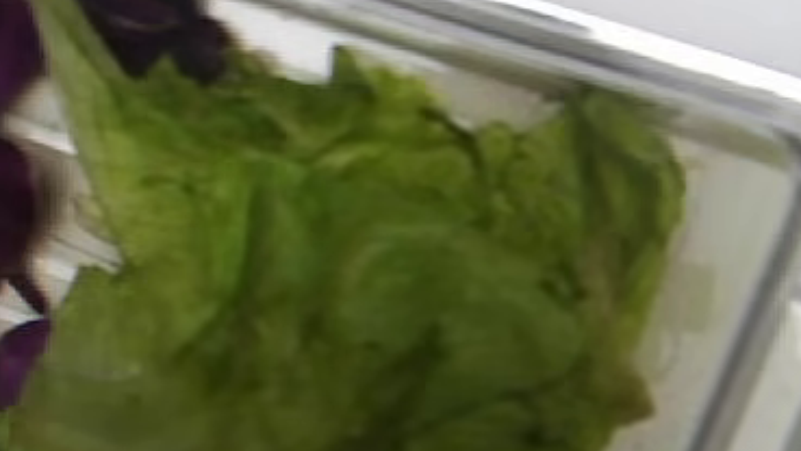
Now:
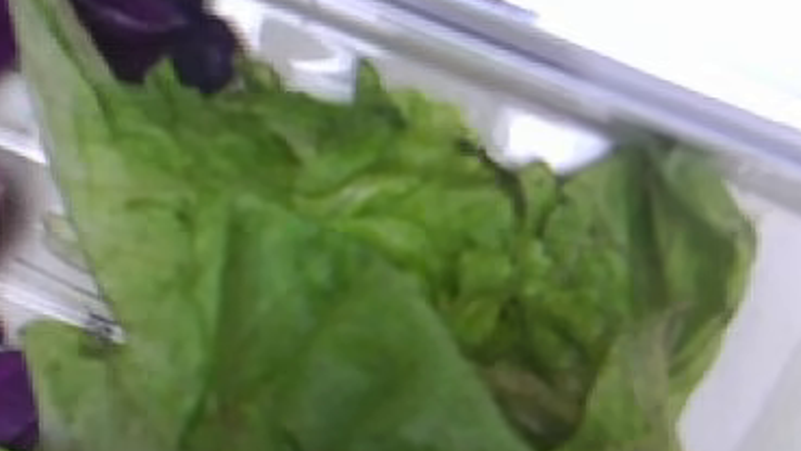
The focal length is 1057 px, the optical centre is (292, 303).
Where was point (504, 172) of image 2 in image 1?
[464, 133]
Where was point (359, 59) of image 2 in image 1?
[333, 45]
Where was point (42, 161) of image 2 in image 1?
[70, 151]
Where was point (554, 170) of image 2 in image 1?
[512, 130]
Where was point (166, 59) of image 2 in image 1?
[166, 56]
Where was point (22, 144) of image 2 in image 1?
[54, 138]
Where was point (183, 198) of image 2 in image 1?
[187, 172]
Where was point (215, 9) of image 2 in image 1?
[208, 12]
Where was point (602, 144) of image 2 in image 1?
[549, 103]
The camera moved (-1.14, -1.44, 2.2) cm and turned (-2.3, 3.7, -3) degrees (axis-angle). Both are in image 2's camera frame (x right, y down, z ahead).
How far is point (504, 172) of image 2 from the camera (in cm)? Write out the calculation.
Match in image 1: (464, 133)
Lens distortion: small
With the camera's turn undone = (464, 133) rotated by (2.3, -3.7, 3) degrees = (405, 98)
Disparity in x = 405 - 504 = -99 px
Pixels from centre = 405 - 292 = 113 px
Depth = (focal length · move right - pixels from centre · move ahead) / disparity = (1057 · (-1.14) - 113 · 2.2) / (-99) = (-1204.98 - 248.6) / (-99) = -1453.58 / (-99) = 14.7 cm
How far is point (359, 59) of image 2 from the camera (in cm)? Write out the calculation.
Match in image 1: (333, 45)
Lens distortion: small
With the camera's turn undone = (333, 45) rotated by (2.3, -3.7, 3) degrees = (280, 1)
Disparity in x = 280 - 359 = -79 px
Pixels from centre = 280 - 292 = -12 px
Depth = (focal length · move right - pixels from centre · move ahead) / disparity = (1057 · (-1.14) - (-12) · 2.2) / (-79) = (-1204.98 - (-26.4)) / (-79) = -1178.58 / (-79) = 14.9 cm
